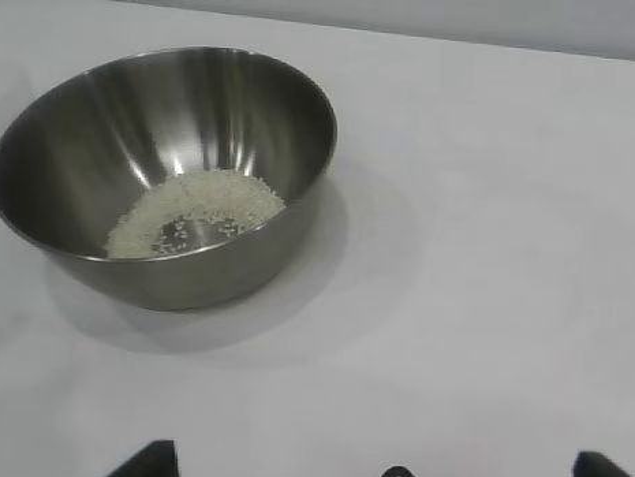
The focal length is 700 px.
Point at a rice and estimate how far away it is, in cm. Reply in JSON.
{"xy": [221, 201], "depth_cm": 52.4}
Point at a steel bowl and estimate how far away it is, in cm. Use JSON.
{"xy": [142, 119], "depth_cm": 51.6}
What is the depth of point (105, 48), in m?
0.701
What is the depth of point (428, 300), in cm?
47.2
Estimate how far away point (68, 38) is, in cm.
71.6
